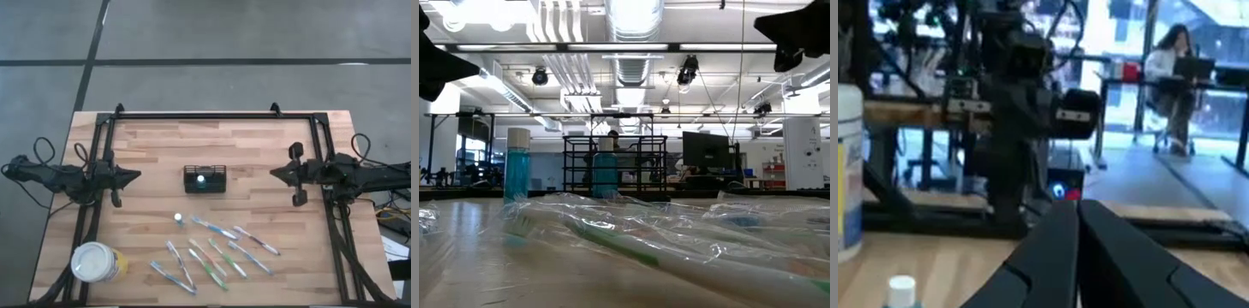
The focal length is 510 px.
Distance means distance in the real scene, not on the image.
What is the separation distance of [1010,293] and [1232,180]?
4.190 meters

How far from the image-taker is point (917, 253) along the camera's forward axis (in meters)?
0.668

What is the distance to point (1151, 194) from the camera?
3.515m

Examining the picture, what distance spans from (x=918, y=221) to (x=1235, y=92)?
439.2 cm

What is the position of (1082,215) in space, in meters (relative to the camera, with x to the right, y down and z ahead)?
(0.007, 0.012, 0.098)

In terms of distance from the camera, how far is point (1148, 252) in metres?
0.080

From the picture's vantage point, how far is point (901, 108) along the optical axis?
169.2 cm

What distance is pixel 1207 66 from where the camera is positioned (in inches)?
164.20

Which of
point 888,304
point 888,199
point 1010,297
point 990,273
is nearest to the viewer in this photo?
point 1010,297

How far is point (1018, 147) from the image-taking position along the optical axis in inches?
28.15

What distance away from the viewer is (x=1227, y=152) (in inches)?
184.43

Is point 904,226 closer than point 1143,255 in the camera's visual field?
No

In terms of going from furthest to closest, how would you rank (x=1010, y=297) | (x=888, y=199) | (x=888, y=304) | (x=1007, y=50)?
(x=888, y=199) → (x=1007, y=50) → (x=888, y=304) → (x=1010, y=297)

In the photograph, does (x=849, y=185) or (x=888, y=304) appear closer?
(x=888, y=304)

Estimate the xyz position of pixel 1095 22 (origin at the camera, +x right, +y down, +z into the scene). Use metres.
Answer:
(0.478, -1.220, 4.691)

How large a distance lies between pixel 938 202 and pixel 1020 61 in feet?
1.100

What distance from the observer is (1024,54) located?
577 mm

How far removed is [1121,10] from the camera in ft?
15.354

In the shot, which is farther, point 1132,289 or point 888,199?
point 888,199

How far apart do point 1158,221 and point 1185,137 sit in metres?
3.795

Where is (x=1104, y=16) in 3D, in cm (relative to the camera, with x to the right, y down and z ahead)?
(56.4, -127.7, 468.5)

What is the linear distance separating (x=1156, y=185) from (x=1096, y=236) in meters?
3.721
